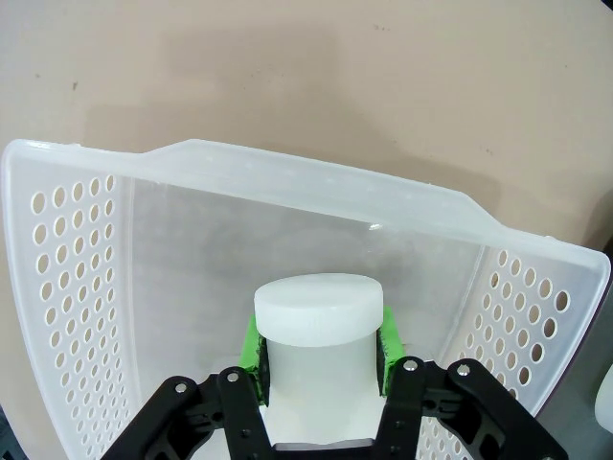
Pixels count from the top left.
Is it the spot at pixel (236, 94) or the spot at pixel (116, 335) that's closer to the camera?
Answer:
spot at pixel (236, 94)
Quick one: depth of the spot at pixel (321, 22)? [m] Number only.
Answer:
0.133
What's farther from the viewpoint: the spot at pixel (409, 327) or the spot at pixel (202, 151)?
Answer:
spot at pixel (409, 327)
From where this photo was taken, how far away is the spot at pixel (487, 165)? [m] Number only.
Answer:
0.150
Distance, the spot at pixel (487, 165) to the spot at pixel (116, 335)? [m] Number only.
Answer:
0.214
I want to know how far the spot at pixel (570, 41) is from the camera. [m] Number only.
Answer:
0.128
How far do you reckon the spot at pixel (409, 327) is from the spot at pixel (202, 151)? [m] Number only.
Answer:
0.142
